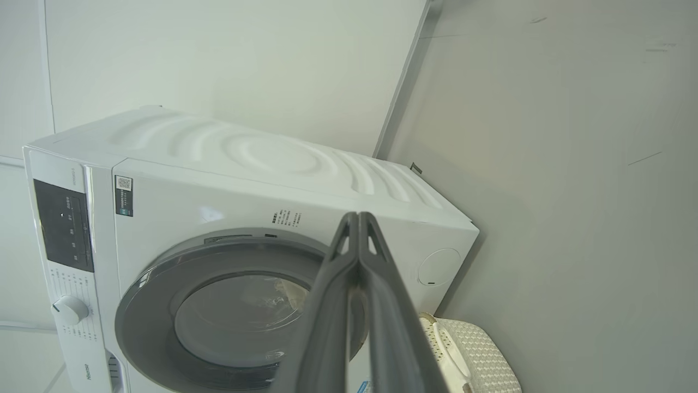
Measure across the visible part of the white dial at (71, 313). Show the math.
True size: about 6.0 cm
Edge pixels: (58, 298), (79, 322)
Size in the image = sqrt((79 - 58)^2 + (322 - 298)^2) = 32 px
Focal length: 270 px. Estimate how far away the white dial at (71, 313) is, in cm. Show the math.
Depth = focal length * true size / size in the image = 270 * 6.0 / 32 = 50.6 cm
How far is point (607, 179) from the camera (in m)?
0.385
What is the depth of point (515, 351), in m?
0.483
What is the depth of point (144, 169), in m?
0.409
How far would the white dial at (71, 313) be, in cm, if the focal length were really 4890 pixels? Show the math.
Depth = focal length * true size / size in the image = 4890 * 6.0 / 32 = 916.9 cm
